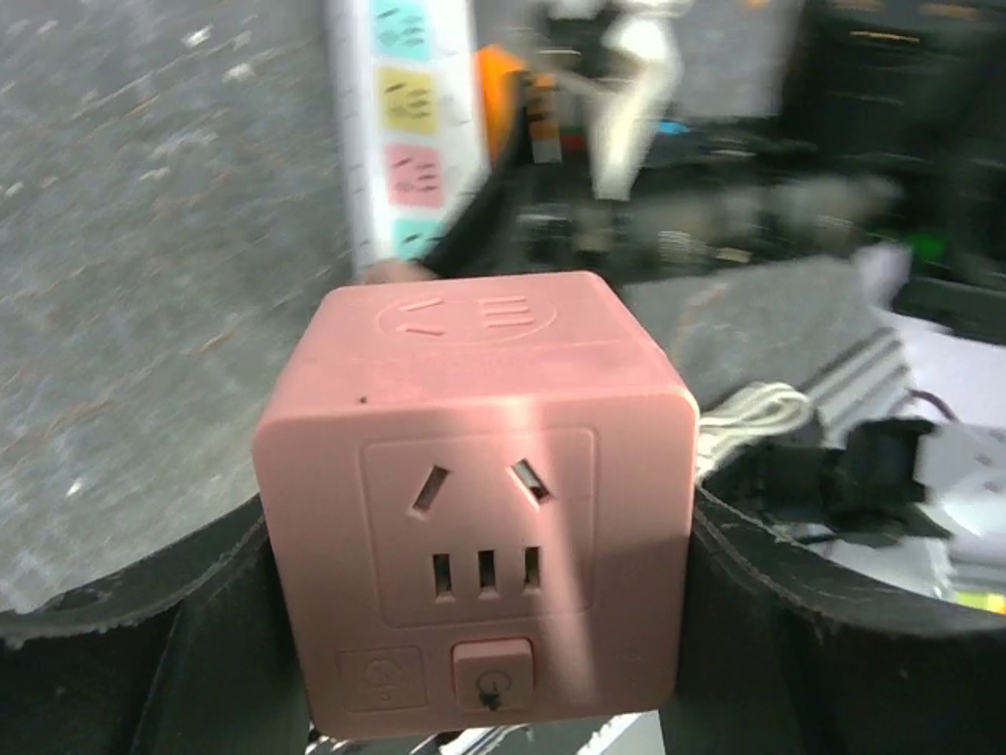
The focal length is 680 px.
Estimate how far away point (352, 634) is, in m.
0.097
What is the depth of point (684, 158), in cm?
24.0
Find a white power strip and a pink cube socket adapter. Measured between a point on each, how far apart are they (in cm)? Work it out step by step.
White power strip: at (403, 40), depth ≈ 37.5 cm
Pink cube socket adapter: at (477, 436), depth ≈ 8.9 cm
Gap in the image plane ≈ 20.2 cm
Depth gap = 37.5 − 8.9 = 28.6 cm
Total distance = √(gap in the image plane² + depth gap²) = √(20.2² + 28.6²) = 35.0 cm
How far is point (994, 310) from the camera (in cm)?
22.5
